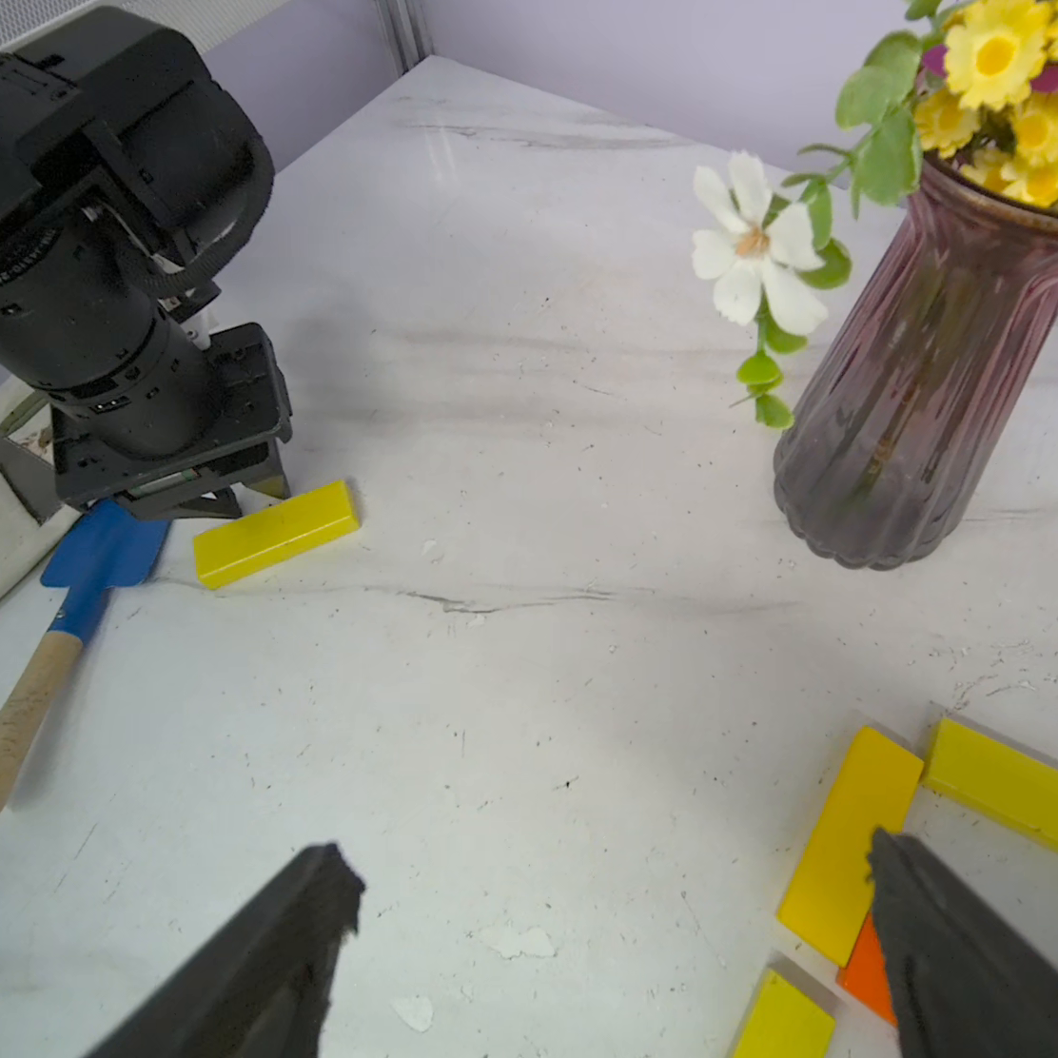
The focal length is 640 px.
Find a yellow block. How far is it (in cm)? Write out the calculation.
Pixel: (825, 906)
Edges: (809, 944), (894, 742)
Span in the image = sqrt((894 - 809)^2 + (944 - 742)^2) = 219 px
True span: about 9.1 cm
Depth = focal length * true span / span in the image = 640 * 9.1 / 219 = 26.6 cm
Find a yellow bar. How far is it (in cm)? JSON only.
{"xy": [787, 1032], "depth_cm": 25.6}
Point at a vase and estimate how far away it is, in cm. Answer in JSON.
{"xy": [908, 401], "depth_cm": 28.2}
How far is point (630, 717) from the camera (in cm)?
33.0
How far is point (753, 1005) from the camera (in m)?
0.268
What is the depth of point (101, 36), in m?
0.238
